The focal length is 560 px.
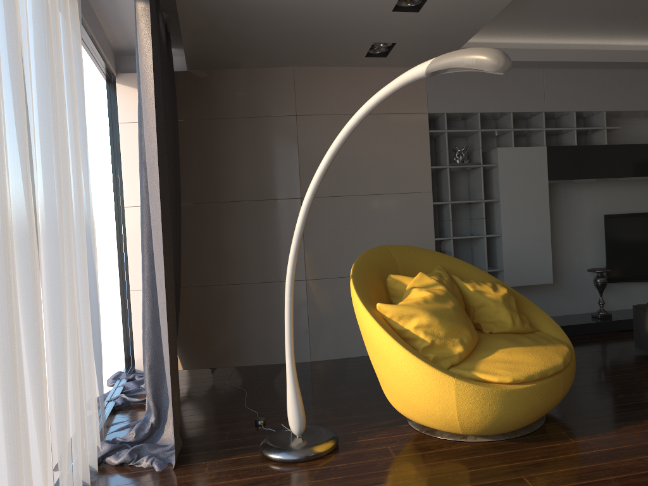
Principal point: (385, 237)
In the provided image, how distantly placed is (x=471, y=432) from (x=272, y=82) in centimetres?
329

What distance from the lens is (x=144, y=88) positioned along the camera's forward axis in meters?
2.74

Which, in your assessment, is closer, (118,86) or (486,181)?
(118,86)

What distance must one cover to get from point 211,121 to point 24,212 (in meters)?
2.96

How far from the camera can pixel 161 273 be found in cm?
273

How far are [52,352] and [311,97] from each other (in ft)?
10.2

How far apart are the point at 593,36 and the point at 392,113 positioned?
1.91 meters

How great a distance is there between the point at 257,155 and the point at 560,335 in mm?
2790

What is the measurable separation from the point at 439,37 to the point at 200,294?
9.28 ft

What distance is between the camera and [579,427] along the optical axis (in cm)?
297

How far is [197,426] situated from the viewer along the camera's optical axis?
3.31 metres

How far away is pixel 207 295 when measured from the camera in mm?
4682

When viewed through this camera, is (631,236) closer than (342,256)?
No

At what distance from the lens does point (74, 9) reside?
2.84 meters

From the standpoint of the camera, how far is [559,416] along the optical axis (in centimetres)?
315

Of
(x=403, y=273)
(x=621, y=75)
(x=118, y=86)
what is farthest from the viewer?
(x=621, y=75)

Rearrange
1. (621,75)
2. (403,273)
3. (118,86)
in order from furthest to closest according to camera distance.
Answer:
1. (621,75)
2. (118,86)
3. (403,273)

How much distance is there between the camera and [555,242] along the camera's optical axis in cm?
563

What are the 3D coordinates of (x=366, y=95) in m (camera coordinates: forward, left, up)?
(4.81, 0.16, 1.23)

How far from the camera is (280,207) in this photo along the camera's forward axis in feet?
15.4

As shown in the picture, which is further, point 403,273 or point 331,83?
point 331,83

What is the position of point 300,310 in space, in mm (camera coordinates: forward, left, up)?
(4722, 716, -619)

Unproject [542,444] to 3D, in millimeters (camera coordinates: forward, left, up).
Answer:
(2772, -783, -1031)
